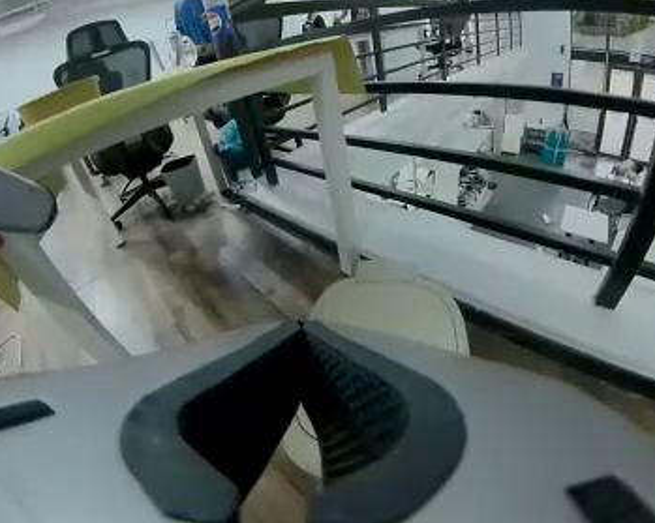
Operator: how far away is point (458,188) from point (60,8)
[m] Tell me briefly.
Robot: Somewhere around 7.53 m.
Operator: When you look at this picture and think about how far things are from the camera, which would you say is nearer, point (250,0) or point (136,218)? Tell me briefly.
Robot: I'd say point (250,0).
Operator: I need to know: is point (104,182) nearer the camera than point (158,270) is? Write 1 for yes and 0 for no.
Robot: 0
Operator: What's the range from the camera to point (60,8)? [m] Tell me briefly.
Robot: Estimated at 2.40 m.
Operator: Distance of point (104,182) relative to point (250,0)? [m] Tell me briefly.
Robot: About 2.66 m.
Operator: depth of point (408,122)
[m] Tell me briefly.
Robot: Roughly 2.08 m from the viewpoint.
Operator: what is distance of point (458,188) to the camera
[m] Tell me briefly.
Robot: Its depth is about 3.59 m.
